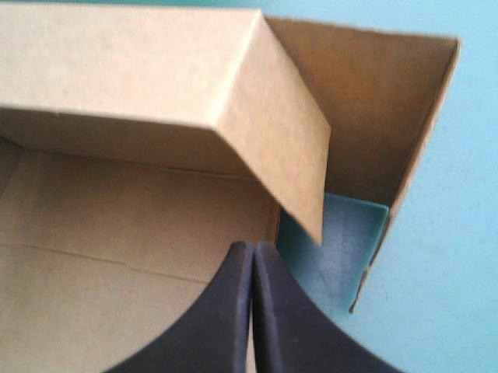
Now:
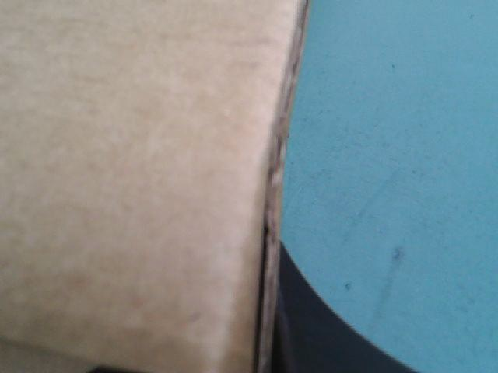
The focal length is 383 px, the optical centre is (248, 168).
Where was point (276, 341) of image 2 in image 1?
on the gripper
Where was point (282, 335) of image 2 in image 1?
on the gripper
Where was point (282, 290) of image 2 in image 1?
on the gripper
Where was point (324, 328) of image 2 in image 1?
on the gripper
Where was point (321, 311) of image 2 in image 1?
on the gripper
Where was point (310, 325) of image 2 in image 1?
on the gripper
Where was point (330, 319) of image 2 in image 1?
on the gripper
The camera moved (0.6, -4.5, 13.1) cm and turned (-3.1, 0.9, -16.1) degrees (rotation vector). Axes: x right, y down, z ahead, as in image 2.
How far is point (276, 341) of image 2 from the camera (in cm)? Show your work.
Same point in image 1: it moves with the camera, so can't triangulate
Depth by eye: about 7.0 cm
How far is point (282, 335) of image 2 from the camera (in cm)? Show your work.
Same point in image 1: it moves with the camera, so can't triangulate
Depth by eye: about 7.1 cm
